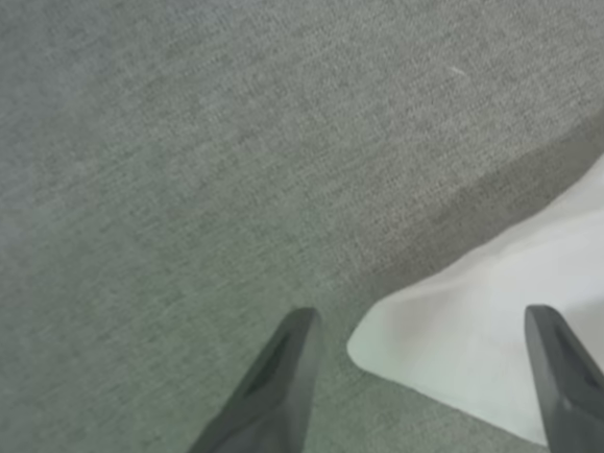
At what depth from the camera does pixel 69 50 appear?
0.511 ft

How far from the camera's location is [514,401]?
0.418 feet

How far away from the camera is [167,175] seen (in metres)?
0.148

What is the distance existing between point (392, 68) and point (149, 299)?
8.9 cm

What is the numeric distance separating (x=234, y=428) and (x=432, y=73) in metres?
0.101

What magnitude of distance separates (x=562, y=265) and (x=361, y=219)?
0.178 feet

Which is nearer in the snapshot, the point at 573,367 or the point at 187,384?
the point at 573,367

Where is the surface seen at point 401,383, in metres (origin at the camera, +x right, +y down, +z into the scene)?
(0.026, 0.042, 0.135)

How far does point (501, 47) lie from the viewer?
0.430 ft

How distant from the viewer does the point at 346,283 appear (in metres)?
0.138

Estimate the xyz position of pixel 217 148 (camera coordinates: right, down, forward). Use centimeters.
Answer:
(-2.1, -2.1, 14.6)

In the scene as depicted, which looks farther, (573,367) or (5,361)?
(5,361)

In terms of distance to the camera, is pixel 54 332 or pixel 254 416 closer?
pixel 254 416

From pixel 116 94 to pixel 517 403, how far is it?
0.446 ft

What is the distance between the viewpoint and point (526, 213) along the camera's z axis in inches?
5.09

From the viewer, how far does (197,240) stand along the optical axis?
0.146 m

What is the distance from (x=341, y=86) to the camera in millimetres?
140

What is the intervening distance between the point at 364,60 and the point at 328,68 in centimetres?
1.0

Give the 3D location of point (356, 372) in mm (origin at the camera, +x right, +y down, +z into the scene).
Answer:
(14, 39, 138)

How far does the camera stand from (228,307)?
14.4 cm

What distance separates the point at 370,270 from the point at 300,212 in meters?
0.024
